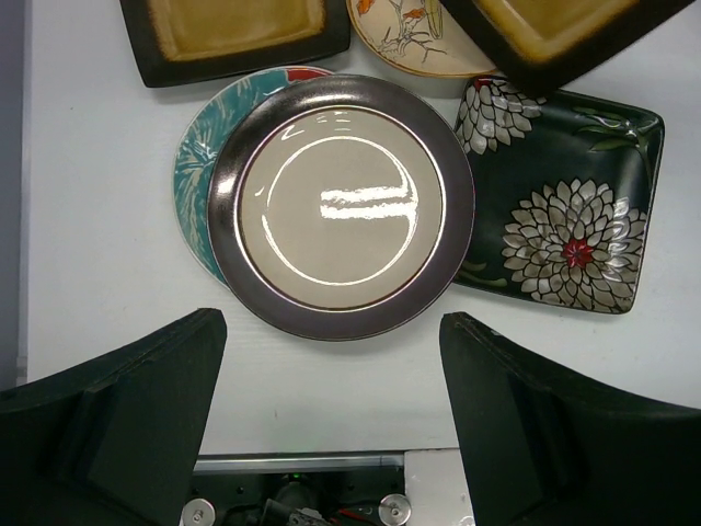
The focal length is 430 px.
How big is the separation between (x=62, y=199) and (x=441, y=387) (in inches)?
15.56

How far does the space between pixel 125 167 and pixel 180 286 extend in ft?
0.405

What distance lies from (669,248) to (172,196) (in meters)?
0.468

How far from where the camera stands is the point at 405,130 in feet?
1.174

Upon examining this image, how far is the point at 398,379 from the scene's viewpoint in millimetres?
399

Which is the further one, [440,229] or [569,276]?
[569,276]

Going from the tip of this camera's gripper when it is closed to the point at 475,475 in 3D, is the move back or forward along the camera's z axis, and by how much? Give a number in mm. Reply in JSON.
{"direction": "back", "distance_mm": 37}

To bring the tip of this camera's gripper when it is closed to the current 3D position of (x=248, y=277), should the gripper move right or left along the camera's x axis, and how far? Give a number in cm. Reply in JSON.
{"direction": "left", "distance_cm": 7.6}

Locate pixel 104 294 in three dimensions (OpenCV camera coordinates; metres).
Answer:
(-0.225, 0.022, 0.394)

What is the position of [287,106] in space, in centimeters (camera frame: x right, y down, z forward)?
(-5.0, -13.9, 36.3)

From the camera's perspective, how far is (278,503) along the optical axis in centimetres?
29.1

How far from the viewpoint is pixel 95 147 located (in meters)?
0.397

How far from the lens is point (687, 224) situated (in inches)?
16.15

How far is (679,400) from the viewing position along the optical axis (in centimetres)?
40.5

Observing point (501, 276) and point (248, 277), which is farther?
point (501, 276)

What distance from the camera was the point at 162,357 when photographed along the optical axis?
0.099 meters

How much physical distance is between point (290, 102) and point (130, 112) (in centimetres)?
16.0

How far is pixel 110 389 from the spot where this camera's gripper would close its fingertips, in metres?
0.081

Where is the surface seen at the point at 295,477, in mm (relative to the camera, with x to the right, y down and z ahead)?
(-45, 183, 376)

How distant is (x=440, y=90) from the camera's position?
1.336ft

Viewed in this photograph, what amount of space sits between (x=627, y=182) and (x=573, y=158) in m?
0.053

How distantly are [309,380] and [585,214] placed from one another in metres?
0.302

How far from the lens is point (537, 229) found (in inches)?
15.61

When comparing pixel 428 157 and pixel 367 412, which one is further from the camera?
pixel 367 412

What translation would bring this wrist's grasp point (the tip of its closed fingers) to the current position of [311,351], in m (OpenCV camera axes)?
(-0.027, 0.058, 0.248)
